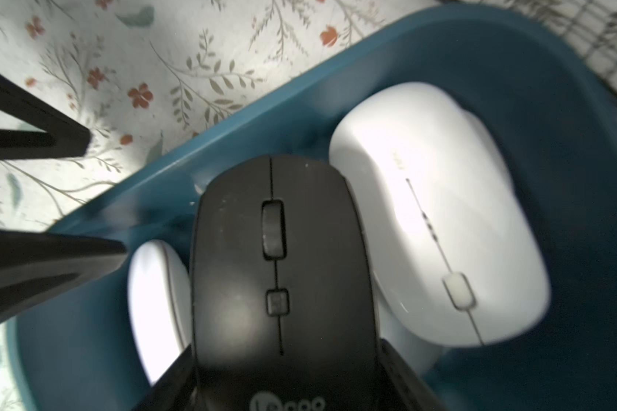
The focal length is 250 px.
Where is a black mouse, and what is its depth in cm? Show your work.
Location: (285, 327)
Endpoints: (192, 299), (372, 292)
Size in pixels = sqrt((372 - 192)^2 + (299 - 292)^2) = 180 px
Actual size: about 5.5 cm
Distance = focal length * actual size / size in pixels = 250 * 5.5 / 180 = 7.6 cm
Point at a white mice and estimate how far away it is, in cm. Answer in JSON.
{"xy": [459, 269], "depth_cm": 9.1}
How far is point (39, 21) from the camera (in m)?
0.167
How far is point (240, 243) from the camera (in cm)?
7.6
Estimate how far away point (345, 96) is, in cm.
10.1
